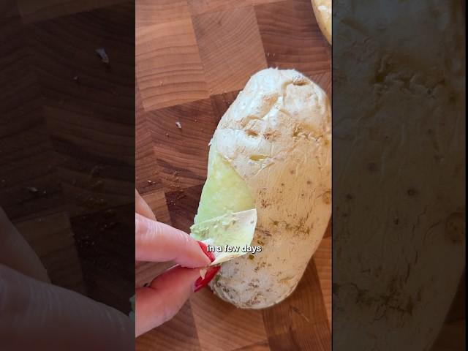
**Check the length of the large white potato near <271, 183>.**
approx. 11.7 centimetres

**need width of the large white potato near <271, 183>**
approx. 6.0 centimetres

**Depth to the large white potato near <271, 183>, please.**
approx. 27.6 centimetres

